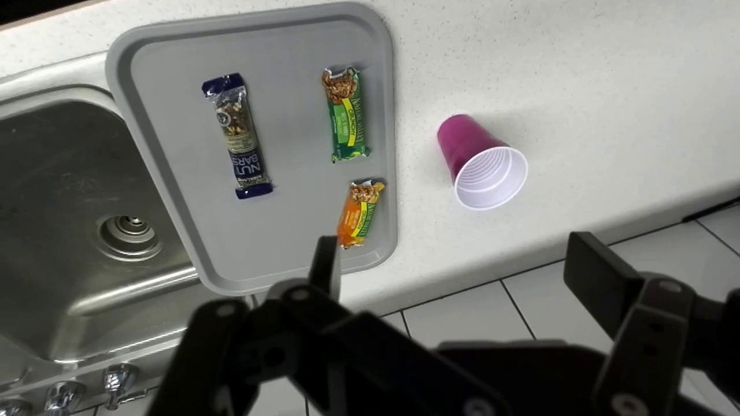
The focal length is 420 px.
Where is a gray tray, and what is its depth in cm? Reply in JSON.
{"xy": [250, 237], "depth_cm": 62.2}
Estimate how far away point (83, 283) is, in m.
0.777
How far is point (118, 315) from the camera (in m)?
0.785
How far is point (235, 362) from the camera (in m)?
0.096
